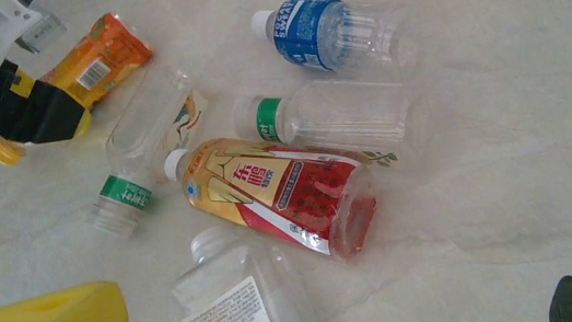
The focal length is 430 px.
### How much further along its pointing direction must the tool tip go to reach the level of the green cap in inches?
Approx. 9.7 inches.

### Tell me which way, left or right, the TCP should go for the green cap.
Left, that's it.

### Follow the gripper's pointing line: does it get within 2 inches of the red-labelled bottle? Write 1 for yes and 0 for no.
0

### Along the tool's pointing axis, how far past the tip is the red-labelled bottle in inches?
7.0 inches forward.

